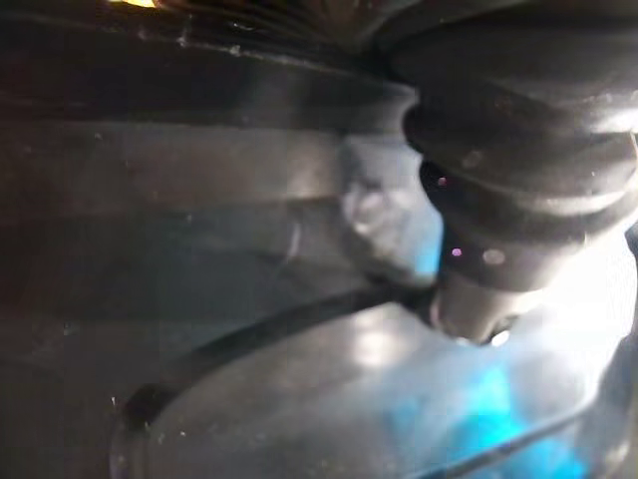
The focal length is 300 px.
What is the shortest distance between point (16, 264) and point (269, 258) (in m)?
0.07

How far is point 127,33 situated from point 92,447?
112 millimetres

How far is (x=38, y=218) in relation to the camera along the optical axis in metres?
0.08

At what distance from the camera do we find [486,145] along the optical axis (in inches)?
2.50

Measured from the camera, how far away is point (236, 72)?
0.266ft

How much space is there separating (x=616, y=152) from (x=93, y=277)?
0.436 ft

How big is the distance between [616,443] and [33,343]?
26.6cm

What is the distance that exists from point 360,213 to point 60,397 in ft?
0.35

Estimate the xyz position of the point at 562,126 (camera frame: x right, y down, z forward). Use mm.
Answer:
(49, -26, 64)

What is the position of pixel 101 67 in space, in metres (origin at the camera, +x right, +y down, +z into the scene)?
(-0.054, -0.043, 0.071)

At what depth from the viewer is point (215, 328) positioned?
0.10m

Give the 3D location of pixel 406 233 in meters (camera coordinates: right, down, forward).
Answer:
(0.029, -0.006, 0.113)

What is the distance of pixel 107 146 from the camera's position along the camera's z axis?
0.261ft

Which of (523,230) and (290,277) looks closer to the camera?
(523,230)

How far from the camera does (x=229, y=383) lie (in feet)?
0.33

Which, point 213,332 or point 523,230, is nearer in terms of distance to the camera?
point 523,230

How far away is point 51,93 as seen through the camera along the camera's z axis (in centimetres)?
7.0

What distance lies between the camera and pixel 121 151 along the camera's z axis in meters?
0.08

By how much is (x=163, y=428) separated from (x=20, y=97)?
0.10 meters

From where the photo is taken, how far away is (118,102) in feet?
0.25
